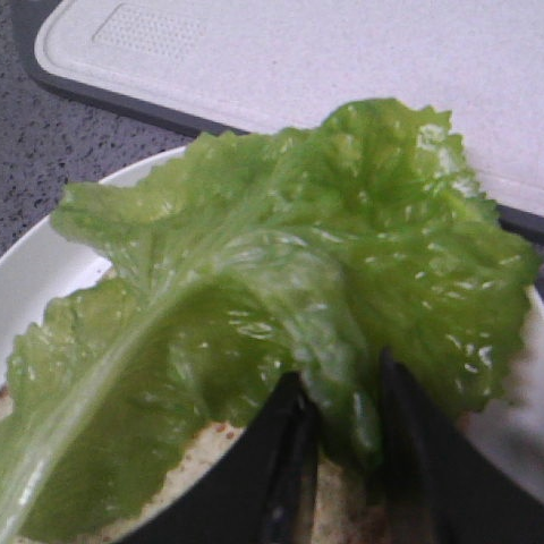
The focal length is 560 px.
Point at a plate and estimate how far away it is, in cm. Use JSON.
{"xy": [528, 433], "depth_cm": 13.9}
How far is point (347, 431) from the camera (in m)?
0.106
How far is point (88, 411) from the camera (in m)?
0.127
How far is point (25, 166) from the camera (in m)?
0.229
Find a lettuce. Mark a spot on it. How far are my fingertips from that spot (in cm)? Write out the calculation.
Where the fingertips would meet: pixel (349, 412), depth ≈ 11.7 cm
Lettuce: pixel (289, 249), depth ≈ 12.0 cm
Forward = object depth - fingertip depth = 12.0 - 11.7 = 0.3 cm
Right of the fingertips ≈ -1.3 cm
Down from the fingertips ≈ -3.4 cm
Straight-line distance = sqrt(forward^2 + right^2 + down^2) = sqrt(0.3^2 + (-1.3)^2 + (-3.4)^2) = 3.7 cm
